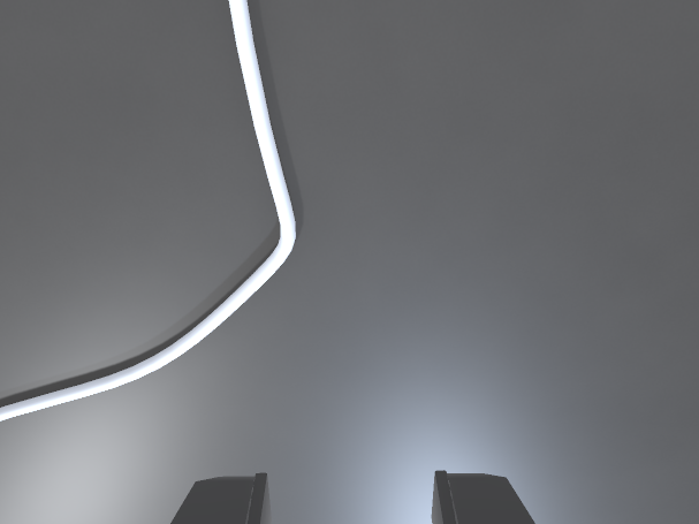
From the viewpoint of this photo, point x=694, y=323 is 21 centimeters away.
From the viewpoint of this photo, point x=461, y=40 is 17 centimeters away.
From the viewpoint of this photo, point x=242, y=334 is 22 centimeters away.
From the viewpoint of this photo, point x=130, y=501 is 26 centimeters away.
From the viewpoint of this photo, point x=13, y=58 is 18 centimeters away.
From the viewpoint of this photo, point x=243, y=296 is 21 centimeters away.
